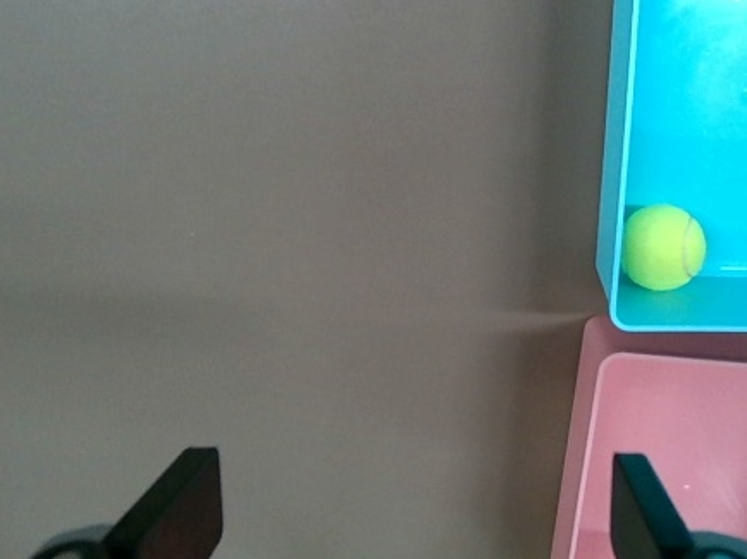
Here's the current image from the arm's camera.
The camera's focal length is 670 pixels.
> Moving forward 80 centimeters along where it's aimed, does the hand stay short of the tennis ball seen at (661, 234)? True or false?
False.
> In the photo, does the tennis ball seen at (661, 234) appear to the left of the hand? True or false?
False.
